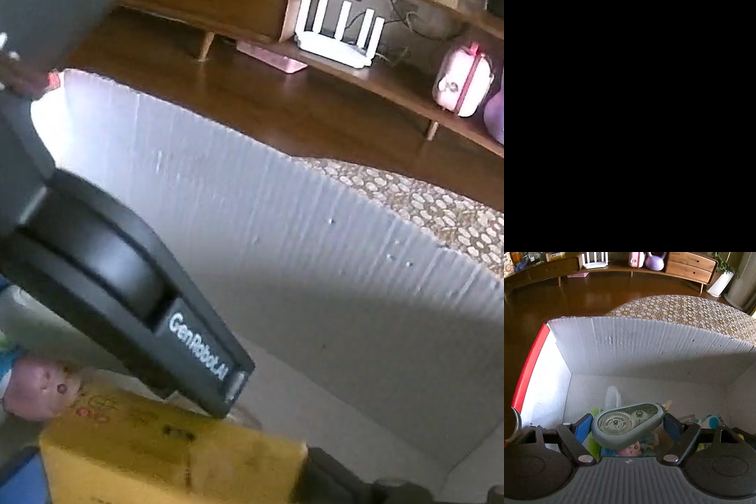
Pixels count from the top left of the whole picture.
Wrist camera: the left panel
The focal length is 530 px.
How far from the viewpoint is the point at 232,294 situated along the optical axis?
0.270 meters

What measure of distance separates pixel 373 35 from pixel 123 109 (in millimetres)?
1479

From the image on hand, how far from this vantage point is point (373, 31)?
153.2 centimetres

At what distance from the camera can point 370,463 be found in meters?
0.240

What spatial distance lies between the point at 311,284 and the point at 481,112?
1440mm

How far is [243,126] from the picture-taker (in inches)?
57.71

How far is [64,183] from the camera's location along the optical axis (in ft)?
0.304

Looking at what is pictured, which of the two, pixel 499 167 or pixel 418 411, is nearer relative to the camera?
pixel 418 411

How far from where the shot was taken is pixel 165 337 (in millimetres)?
111

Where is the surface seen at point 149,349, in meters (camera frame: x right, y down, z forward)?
(-0.021, 0.020, 0.108)

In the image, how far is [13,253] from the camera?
0.288 ft

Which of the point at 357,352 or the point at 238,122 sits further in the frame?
the point at 238,122

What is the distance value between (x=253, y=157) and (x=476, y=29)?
1482 millimetres

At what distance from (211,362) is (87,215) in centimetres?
5.1

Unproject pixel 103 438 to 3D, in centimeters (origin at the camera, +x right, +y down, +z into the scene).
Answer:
(-3.5, 4.4, 11.6)

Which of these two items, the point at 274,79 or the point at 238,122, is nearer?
the point at 238,122

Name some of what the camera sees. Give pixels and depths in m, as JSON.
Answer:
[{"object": "yellow carton", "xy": [170, 489], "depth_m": 0.107}, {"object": "long wooden sideboard", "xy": [401, 31], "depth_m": 1.637}]

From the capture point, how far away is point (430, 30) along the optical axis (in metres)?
1.596
